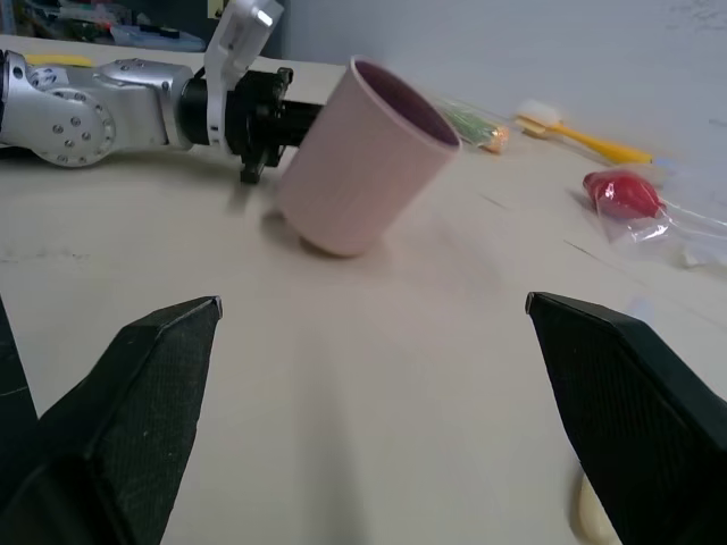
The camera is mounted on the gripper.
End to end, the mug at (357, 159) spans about 11.3 cm.
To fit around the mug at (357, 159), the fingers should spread 7.2 cm.
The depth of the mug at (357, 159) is 24.5 cm.
